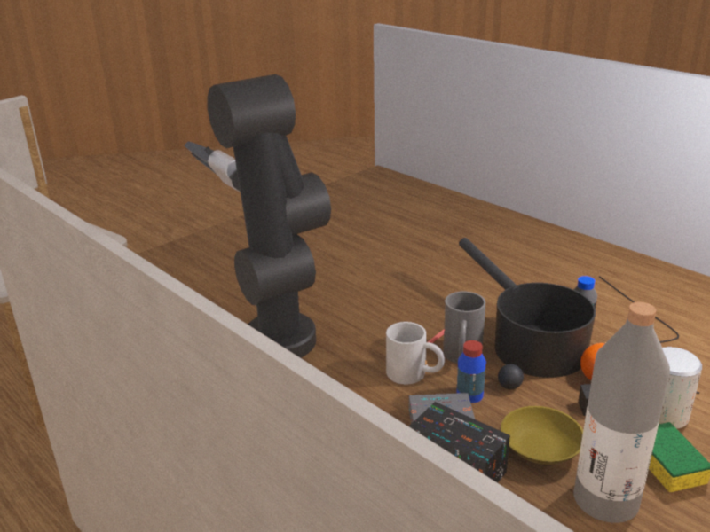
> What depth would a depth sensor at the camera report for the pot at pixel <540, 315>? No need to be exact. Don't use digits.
five feet
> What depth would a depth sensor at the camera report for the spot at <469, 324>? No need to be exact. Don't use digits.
four feet
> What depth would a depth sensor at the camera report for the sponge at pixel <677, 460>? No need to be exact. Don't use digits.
three feet
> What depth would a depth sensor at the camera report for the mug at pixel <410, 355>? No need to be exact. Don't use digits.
four feet
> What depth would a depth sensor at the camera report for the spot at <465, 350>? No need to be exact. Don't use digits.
four feet
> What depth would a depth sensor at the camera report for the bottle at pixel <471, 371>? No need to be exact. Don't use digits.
four feet
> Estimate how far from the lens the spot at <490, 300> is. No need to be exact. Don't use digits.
five feet
